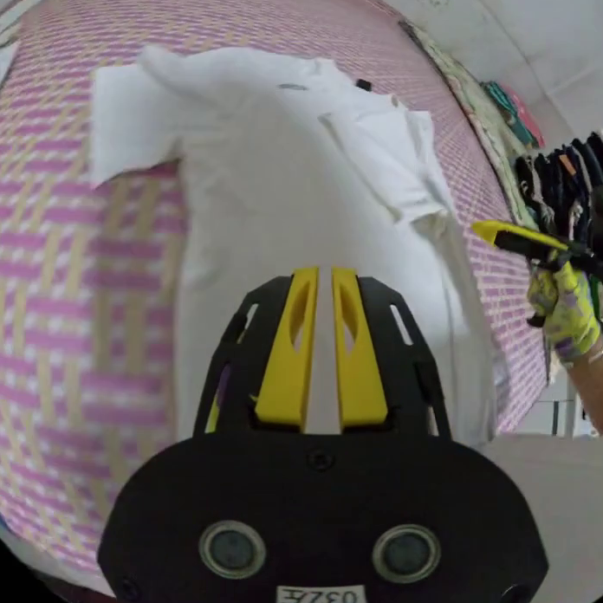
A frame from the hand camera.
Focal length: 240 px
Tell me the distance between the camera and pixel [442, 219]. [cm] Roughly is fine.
38 cm.
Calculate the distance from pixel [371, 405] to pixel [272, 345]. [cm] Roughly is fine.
4 cm.
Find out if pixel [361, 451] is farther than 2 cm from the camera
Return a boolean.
True
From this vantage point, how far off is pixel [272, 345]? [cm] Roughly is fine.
8 cm.
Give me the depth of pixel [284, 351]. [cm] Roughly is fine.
8 cm.
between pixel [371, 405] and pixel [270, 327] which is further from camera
Pixel [270, 327].
